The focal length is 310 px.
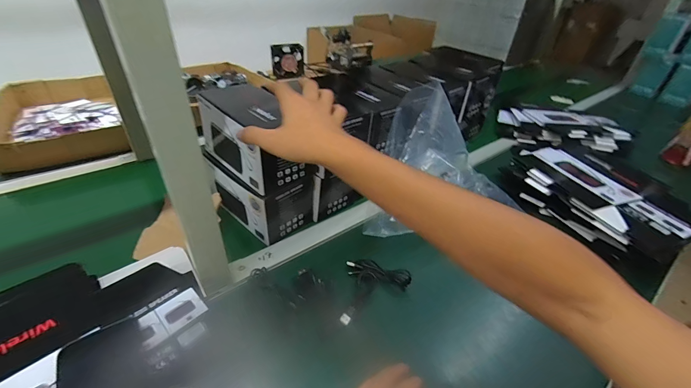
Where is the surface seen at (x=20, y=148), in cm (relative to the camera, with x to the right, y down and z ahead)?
(-66.1, -9.3, 64.0)

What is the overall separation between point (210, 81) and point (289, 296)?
92.3cm

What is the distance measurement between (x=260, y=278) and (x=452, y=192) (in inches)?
12.11

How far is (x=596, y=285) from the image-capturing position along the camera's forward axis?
235 millimetres

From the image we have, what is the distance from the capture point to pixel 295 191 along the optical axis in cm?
52.2

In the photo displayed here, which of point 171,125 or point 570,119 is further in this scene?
point 570,119

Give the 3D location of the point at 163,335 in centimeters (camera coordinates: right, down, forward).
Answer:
(-20.6, 15.9, 35.4)

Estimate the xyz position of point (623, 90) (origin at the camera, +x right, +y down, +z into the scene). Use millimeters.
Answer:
(1288, -483, 1457)

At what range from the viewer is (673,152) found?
0.880 metres

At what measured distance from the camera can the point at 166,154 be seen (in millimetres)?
311

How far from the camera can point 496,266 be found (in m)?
0.273

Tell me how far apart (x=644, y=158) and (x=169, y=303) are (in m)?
1.244

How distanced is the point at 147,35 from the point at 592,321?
41.5 centimetres

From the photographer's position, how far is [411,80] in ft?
2.405

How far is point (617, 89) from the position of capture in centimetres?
149.0

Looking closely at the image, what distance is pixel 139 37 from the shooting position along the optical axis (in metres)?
0.254

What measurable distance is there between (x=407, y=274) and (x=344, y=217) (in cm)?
15.3

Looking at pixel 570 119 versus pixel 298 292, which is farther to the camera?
pixel 570 119

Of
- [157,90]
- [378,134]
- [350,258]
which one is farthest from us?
[378,134]

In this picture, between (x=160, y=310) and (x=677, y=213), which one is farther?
(x=677, y=213)

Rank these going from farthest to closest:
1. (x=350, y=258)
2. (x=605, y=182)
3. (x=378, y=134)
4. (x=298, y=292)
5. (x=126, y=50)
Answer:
1. (x=605, y=182)
2. (x=378, y=134)
3. (x=350, y=258)
4. (x=298, y=292)
5. (x=126, y=50)

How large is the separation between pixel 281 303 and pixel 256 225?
0.156m

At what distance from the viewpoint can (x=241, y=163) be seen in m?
0.492
